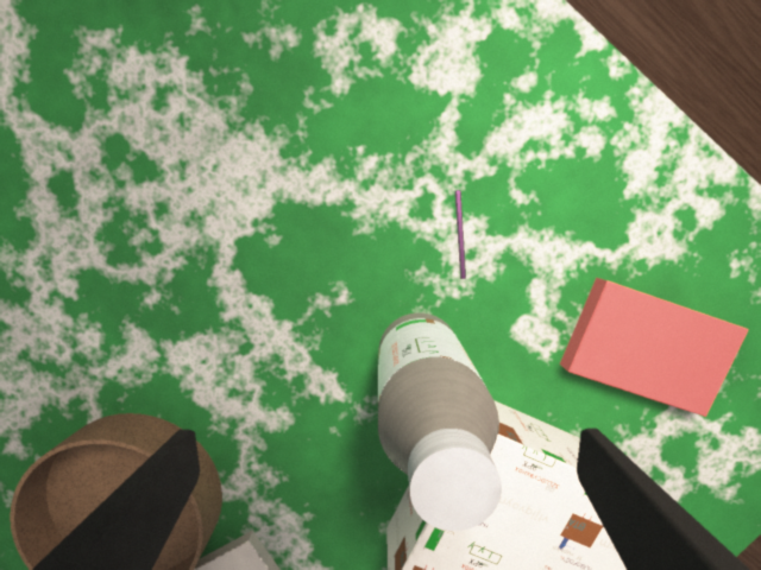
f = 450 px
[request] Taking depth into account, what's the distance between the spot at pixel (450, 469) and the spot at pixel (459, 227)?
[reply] 161 millimeters.
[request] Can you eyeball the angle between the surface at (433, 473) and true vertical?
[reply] 90 degrees.
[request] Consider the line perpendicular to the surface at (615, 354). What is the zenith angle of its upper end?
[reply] 0 degrees.
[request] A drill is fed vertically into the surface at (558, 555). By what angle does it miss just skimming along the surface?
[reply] 90 degrees.
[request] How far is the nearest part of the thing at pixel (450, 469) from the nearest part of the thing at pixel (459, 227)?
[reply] 28 millimeters.
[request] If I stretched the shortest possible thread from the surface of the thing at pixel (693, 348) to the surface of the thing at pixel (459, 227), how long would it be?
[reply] 77 millimeters.
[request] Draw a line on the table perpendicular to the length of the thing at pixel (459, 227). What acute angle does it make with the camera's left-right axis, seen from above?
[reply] 5 degrees.
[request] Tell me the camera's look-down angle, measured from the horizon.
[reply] 80 degrees.
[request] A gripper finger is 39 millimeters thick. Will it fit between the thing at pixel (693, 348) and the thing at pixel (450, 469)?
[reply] Yes.
